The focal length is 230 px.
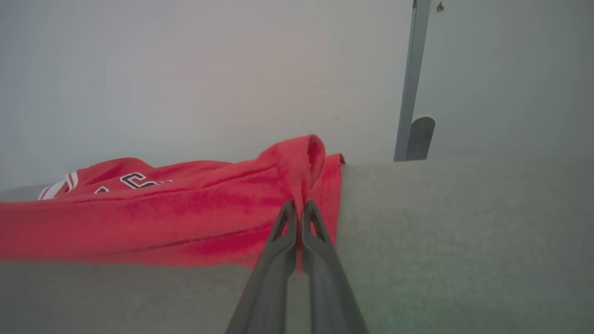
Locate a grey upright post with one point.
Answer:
[411, 79]

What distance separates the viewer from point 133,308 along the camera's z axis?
6.85 inches

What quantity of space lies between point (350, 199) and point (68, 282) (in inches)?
10.75

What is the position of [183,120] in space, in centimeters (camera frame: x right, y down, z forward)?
(-21.9, -9.0, 44.0)

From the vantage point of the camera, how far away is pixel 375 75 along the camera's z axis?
0.351 m

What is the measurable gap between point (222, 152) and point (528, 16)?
22.58 inches

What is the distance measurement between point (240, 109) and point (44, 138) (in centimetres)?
49.5

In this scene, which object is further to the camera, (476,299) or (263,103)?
(263,103)

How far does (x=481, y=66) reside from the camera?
15.24 inches

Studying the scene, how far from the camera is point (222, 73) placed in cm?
36.2

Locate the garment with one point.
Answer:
[162, 218]

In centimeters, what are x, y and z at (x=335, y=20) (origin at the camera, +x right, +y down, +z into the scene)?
(5.0, -19.1, 29.5)

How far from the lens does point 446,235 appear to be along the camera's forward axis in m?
0.175

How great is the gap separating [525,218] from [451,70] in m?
0.314

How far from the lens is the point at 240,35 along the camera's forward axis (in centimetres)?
31.9

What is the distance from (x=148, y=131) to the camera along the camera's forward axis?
0.468 meters

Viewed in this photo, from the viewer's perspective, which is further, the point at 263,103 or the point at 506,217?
the point at 263,103

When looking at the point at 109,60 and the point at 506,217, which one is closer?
the point at 506,217

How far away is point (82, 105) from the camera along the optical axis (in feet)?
1.425
